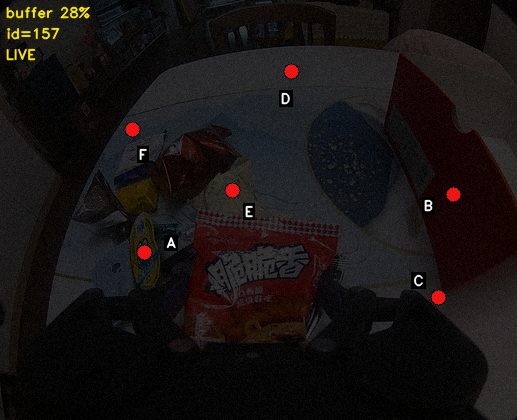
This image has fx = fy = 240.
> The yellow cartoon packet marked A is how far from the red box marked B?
Approx. 26.5 cm.
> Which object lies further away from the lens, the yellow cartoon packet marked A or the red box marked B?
The yellow cartoon packet.
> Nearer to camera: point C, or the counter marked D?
Point C.
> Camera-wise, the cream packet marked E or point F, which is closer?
The cream packet marked E.
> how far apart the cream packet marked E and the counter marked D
Approx. 29.1 cm.
